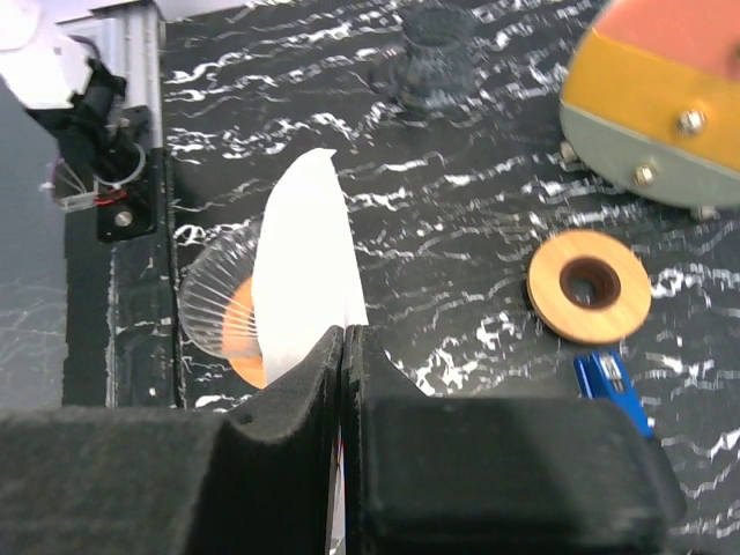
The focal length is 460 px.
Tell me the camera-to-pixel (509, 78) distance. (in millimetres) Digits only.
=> 597
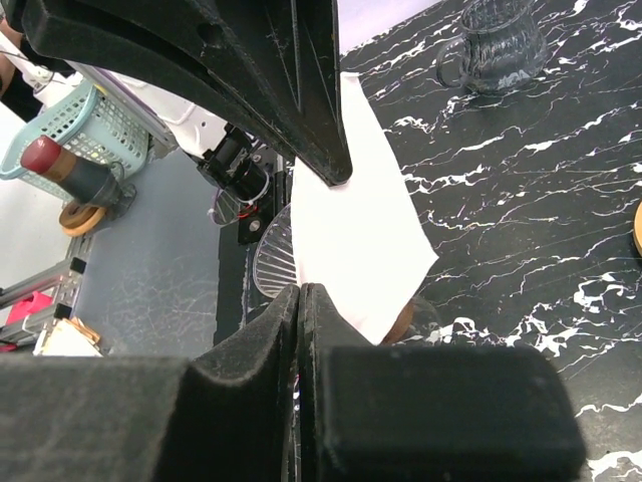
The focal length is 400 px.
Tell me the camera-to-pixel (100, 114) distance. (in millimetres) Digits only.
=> 814
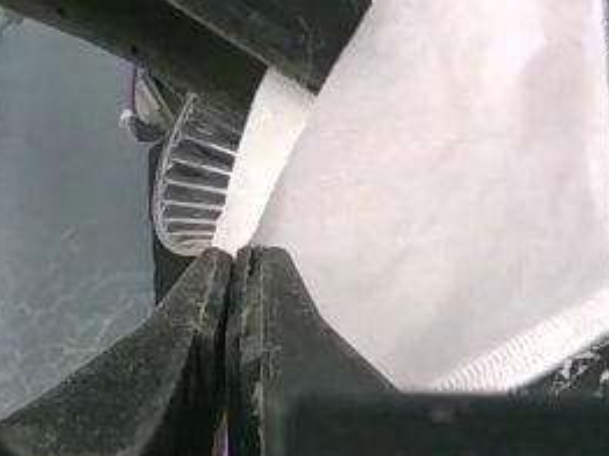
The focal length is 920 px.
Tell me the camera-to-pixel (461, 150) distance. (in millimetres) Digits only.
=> 162
